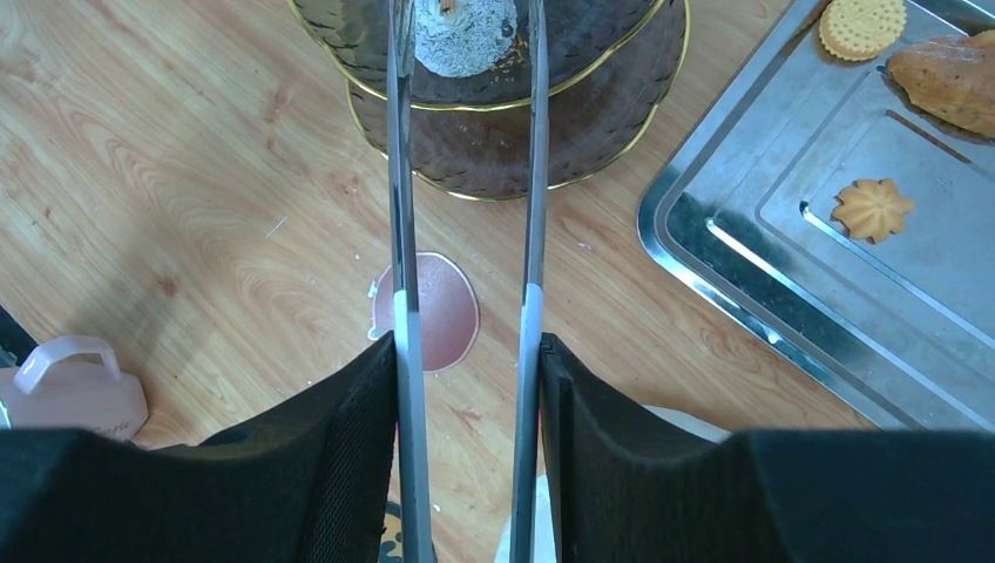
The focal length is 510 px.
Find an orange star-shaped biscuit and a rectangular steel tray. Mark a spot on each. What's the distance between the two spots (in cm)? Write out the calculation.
Orange star-shaped biscuit: at (872, 208), depth ≈ 32.7 cm
Rectangular steel tray: at (872, 311), depth ≈ 33.1 cm
Offset in the image plane ≈ 6.8 cm
Depth offset = 33.1 - 32.7 = 0.4 cm
Straight-line distance = sqrt(offset in the image plane^2 + depth offset^2) = sqrt(6.8^2 + 0.4^2) = 6.8 cm
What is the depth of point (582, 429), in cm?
8.4
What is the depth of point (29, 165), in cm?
42.7
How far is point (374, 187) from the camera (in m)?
0.383
